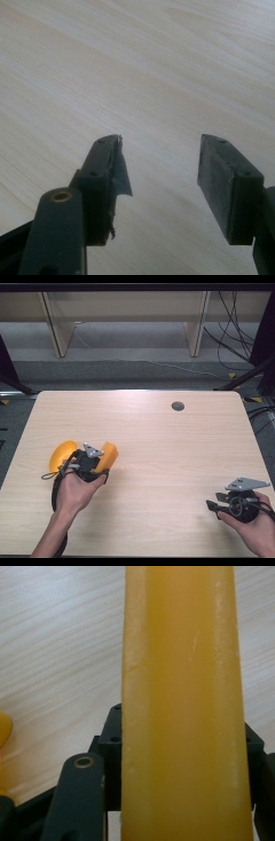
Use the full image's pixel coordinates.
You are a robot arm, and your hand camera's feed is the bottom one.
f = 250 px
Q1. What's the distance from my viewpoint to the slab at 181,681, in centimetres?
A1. 6.7 centimetres

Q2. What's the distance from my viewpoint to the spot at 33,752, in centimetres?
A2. 17.8 centimetres

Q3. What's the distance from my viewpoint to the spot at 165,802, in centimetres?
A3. 6.4 centimetres

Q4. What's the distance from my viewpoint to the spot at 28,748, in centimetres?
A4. 17.9 centimetres

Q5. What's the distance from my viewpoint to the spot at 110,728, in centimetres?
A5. 9.5 centimetres

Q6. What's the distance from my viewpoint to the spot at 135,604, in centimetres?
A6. 7.4 centimetres

